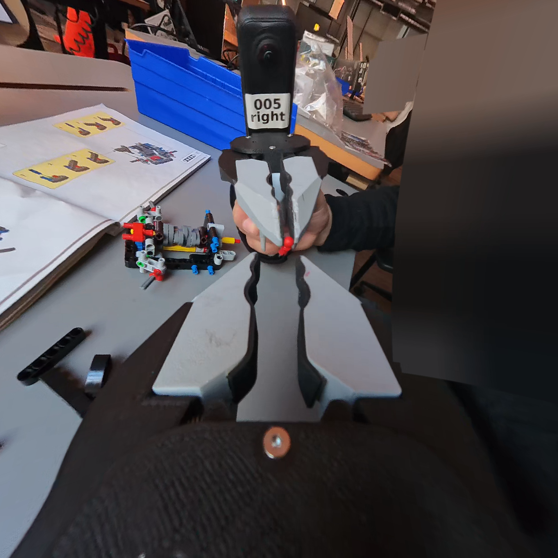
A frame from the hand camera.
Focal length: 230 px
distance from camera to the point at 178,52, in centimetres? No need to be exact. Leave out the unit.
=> 50
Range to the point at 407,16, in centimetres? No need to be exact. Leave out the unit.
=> 480
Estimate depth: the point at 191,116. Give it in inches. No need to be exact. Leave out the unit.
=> 17
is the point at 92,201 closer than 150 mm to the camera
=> No
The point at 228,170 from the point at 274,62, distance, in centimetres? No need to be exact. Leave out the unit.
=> 9
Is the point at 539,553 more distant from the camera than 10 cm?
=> Yes
